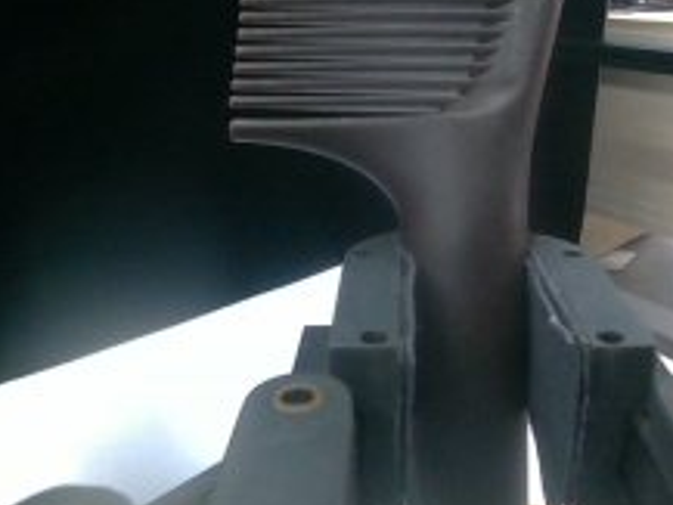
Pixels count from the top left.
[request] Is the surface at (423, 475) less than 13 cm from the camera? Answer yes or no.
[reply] yes
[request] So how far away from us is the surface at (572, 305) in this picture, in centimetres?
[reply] 7.9 cm
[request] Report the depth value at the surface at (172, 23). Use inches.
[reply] 35.6 in
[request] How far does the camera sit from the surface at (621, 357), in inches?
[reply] 2.7 in
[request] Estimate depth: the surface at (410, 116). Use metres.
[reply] 0.086 m
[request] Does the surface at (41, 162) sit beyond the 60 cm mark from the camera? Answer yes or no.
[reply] yes
